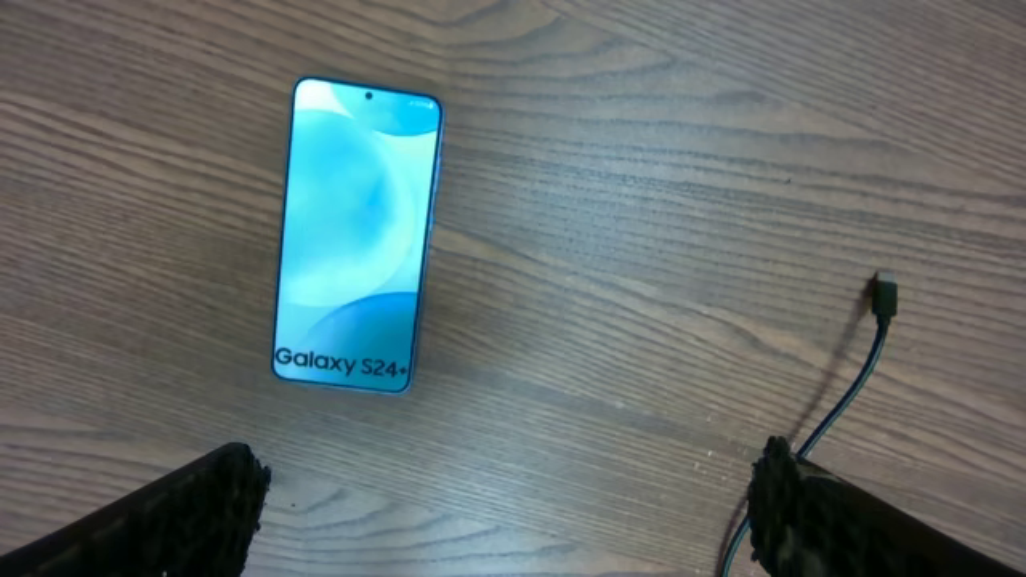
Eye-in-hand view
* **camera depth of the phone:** 259 millimeters
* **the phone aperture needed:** 74 millimeters
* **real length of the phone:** 156 millimeters
